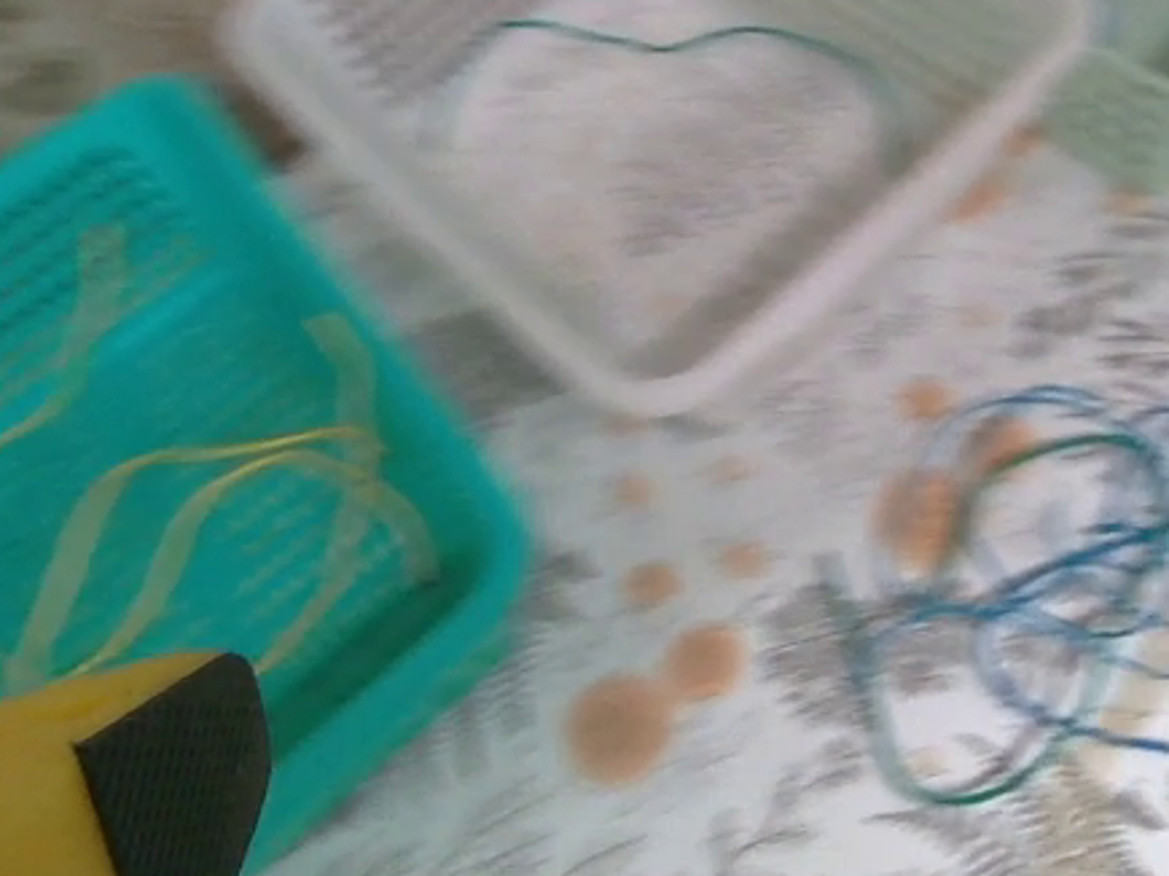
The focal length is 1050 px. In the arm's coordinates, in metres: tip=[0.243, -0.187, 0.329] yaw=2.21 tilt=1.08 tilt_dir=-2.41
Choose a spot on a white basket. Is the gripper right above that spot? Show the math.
White basket: pixel (665, 213)
Spot straight below the gripper: below the picture
Gap right in the picture: about -0.095 m
Gap up in the picture: about 0.320 m
Picture right, in the arm's axes = (cos(yaw), sin(yaw)) = (cos(2.21), sin(2.21)) = (-0.597, 0.803)
Picture up, in the arm's axes = (-sin(yaw), cos(yaw)) = (-0.803, -0.597)
Move = gap right * picture right + gap up * picture up = -0.095 * (-0.597, 0.803) + 0.320 * (-0.803, -0.597) = (-0.200, -0.267) m
New position = tip + move = (0.243, -0.187) + (-0.200, -0.267) = (0.043, -0.454) m
Length of the move = sqrt((-0.200)^2 + (-0.267)^2) = 0.334 m
Lined up (within 0.02 m)? 0.334 >= 0.02, so no
